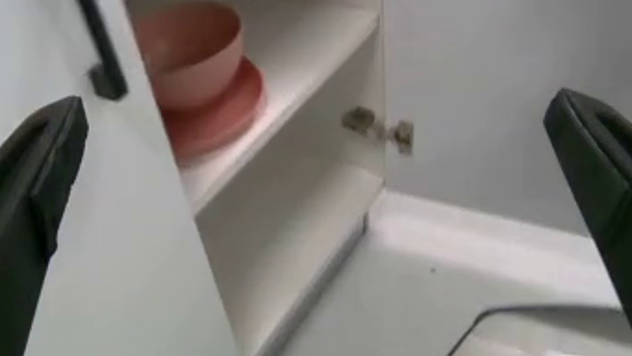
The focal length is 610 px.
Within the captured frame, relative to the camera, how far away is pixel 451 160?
2.786 feet

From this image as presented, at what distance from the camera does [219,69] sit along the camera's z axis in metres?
0.58

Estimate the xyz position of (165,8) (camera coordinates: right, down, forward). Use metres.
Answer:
(-0.162, -0.184, 0.642)

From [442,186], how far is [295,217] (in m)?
0.22

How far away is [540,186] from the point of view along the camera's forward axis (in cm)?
82.4

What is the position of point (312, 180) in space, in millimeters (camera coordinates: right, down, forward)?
(-5, 4, 919)

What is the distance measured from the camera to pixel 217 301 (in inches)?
22.74

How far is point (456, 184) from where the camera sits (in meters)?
0.87

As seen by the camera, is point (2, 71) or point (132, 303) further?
point (132, 303)

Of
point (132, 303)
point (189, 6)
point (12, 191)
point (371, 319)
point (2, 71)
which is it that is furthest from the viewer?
point (371, 319)

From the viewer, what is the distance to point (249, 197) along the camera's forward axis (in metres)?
0.89

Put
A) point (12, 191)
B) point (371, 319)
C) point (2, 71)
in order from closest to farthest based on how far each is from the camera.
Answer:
1. point (12, 191)
2. point (2, 71)
3. point (371, 319)

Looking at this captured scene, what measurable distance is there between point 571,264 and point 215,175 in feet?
2.11

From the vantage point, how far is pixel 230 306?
2.538ft

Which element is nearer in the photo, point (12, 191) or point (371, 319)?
point (12, 191)

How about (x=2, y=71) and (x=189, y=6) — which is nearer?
(x=2, y=71)

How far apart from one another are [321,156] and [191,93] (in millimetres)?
390

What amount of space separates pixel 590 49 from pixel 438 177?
279 millimetres

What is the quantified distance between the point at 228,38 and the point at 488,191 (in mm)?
439

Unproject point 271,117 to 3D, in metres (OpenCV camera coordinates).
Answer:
(-0.045, -0.061, 0.608)

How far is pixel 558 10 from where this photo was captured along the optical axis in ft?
2.15

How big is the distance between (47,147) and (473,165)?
0.78m

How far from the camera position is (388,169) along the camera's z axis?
90.4cm
